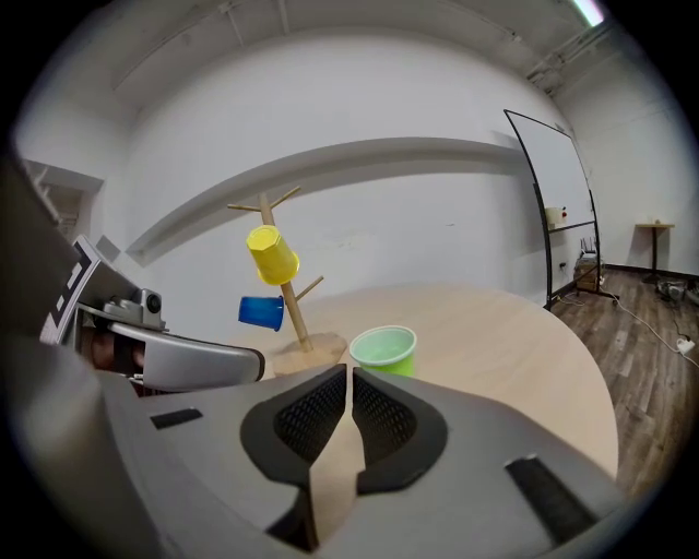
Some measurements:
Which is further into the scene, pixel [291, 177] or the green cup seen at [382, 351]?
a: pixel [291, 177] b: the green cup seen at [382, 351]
a
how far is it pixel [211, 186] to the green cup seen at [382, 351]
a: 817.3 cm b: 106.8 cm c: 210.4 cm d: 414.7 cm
b
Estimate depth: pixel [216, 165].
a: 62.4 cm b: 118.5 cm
a
